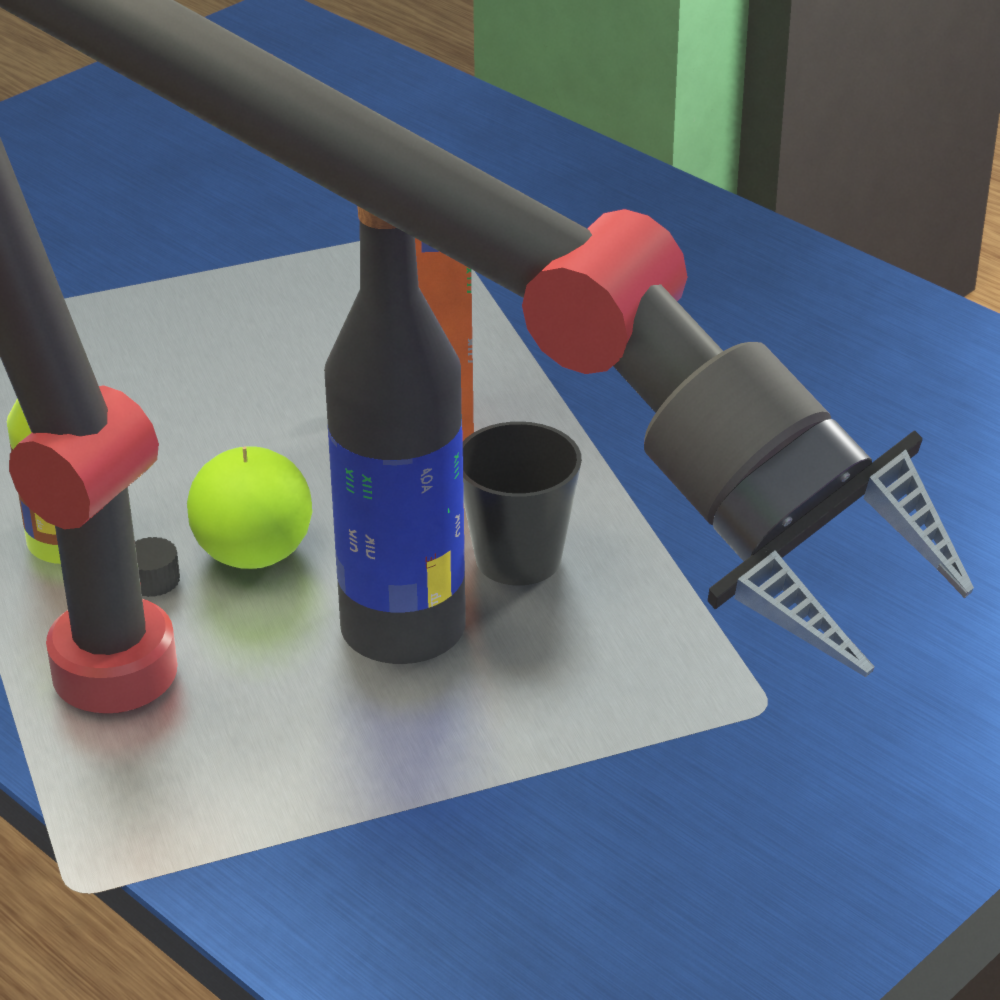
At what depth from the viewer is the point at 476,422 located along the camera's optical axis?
1.570 m

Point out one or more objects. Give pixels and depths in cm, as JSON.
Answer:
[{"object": "cup", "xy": [519, 521], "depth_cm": 139.1}]

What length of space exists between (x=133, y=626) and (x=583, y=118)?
1324 mm

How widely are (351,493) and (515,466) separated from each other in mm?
169

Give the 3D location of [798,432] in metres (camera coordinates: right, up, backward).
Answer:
(0.133, 0.030, -1.032)

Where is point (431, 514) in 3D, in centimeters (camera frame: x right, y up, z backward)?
(-3.9, -0.8, -131.4)

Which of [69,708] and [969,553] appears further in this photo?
[969,553]

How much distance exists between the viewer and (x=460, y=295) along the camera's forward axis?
143.6 centimetres

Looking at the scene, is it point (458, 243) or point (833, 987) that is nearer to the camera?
point (458, 243)

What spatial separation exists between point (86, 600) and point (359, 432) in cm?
18.4

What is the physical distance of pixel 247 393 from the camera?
1599mm

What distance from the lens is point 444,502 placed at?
51.85 inches

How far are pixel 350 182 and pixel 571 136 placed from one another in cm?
82.3

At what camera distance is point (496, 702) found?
134.8cm

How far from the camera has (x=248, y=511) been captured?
140.0cm

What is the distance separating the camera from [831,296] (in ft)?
5.557

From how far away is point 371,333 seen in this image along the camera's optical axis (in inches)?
49.38

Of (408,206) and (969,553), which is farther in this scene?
(969,553)
